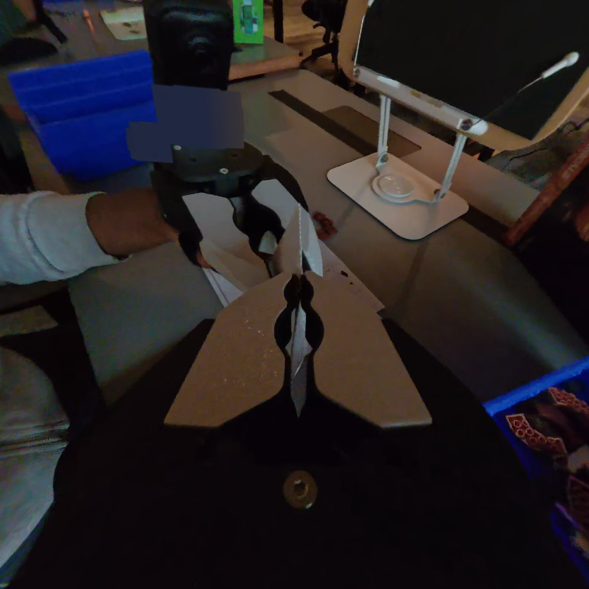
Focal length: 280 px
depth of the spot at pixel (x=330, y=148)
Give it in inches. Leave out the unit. 23.6
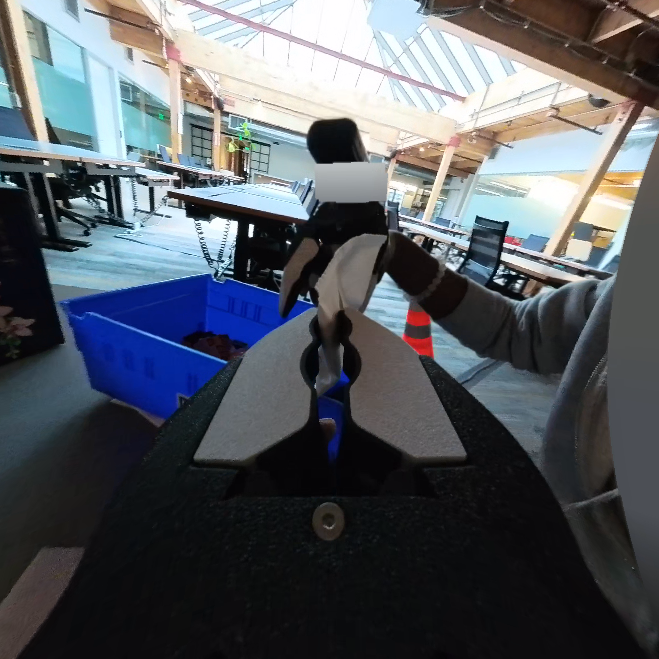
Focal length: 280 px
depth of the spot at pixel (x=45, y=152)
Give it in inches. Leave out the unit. 76.1
